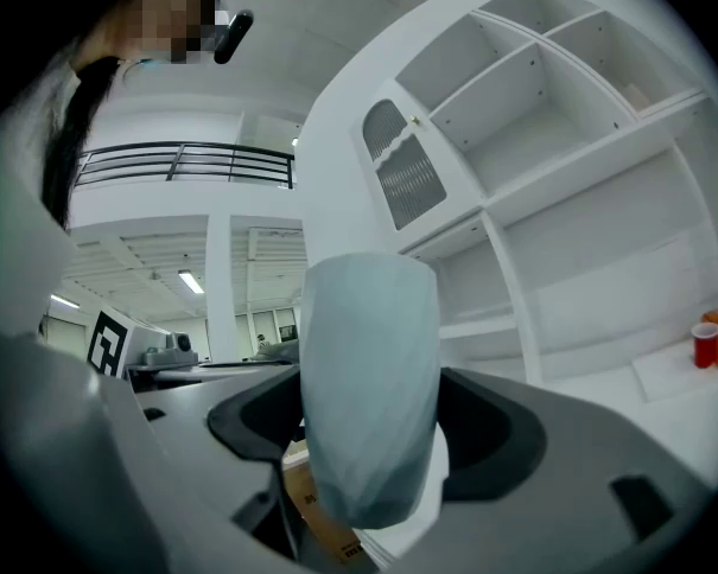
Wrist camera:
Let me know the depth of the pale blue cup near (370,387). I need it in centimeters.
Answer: The depth is 6.2 centimeters.
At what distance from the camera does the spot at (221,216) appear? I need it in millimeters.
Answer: Depth: 1509 millimeters.
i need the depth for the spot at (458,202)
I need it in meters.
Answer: Around 0.343 meters.
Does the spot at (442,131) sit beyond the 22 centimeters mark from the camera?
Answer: Yes
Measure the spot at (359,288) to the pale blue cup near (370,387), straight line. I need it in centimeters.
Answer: 3.8 centimeters
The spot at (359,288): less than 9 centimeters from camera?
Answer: Yes
